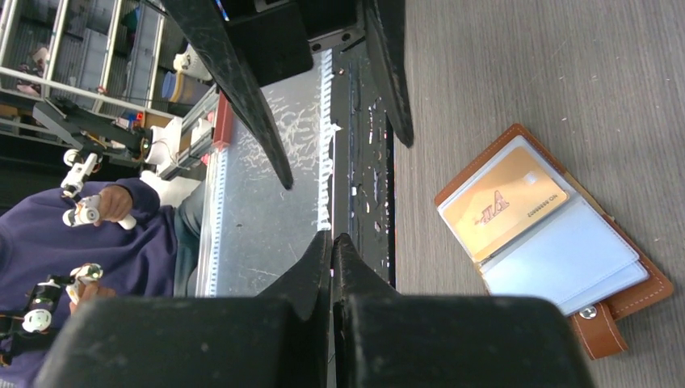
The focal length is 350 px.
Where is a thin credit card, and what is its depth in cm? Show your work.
Pixel: (514, 196)
Edge pixels: (458, 235), (544, 171)
Size in pixels = √((544 − 458)² + (235 − 171)²) = 107 px
True size ≈ 8.3 cm
Distance = focal length × true size / size in pixels = 350 × 8.3 / 107 = 27.1 cm
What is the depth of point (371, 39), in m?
0.19
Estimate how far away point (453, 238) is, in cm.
32.5
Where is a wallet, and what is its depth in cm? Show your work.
Pixel: (552, 252)
Edge pixels: (467, 166), (615, 323)
Size in pixels = √((615 − 467)² + (323 − 166)²) = 216 px
True size ≈ 15.6 cm
Distance = focal length × true size / size in pixels = 350 × 15.6 / 216 = 25.3 cm
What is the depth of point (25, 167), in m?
3.46
